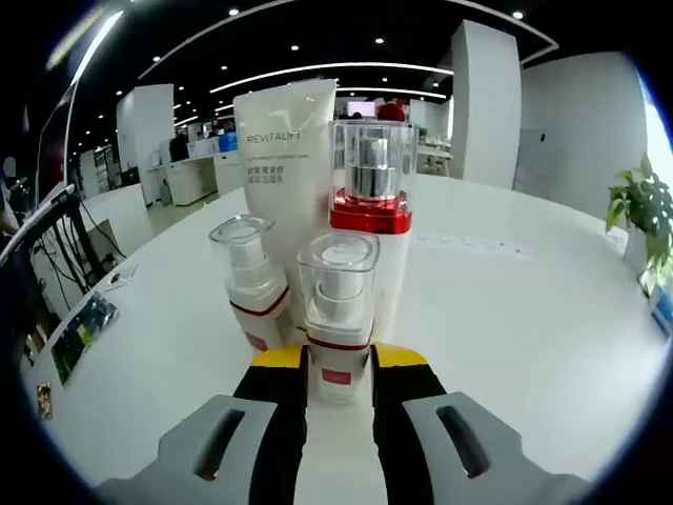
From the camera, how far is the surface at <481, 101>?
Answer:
158 cm
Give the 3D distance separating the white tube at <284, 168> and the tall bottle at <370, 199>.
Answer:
4 cm
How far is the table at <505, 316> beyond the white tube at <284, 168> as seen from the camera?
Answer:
9 cm
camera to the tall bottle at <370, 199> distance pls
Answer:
10 cm
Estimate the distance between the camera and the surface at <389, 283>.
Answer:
11 cm
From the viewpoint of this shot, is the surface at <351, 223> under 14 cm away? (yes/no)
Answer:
yes
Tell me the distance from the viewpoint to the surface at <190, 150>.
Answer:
249 cm
